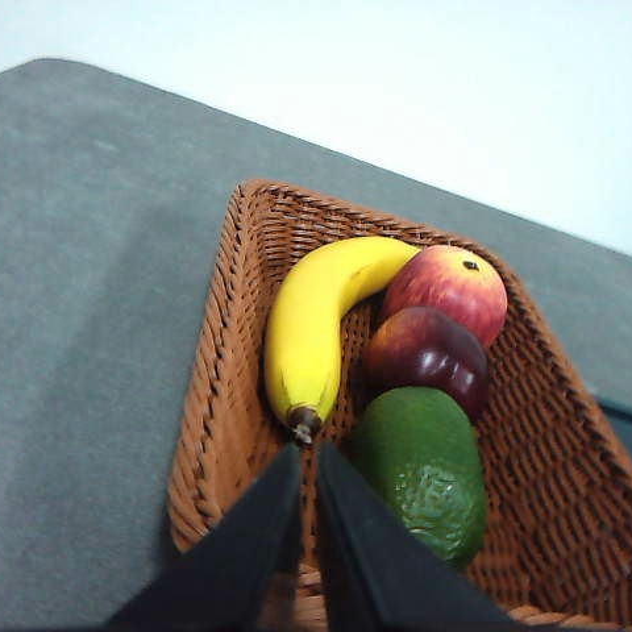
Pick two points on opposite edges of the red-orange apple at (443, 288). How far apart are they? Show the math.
True span ≈ 6.5 cm
Edges: (397, 275), (505, 307)
Span in pixels = √((505 − 397)² + (307 − 275)²) = 113 px
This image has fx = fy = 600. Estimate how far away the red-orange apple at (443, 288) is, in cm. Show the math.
Distance = focal length × true span / span in pixels = 600 × 6.5 / 113 = 34.5 cm
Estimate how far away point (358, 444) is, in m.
0.253
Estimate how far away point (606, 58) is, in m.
0.641
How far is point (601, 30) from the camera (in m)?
0.626
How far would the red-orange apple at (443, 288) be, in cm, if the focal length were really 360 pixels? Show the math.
Distance = focal length × true span / span in pixels = 360 × 6.5 / 113 = 20.7 cm
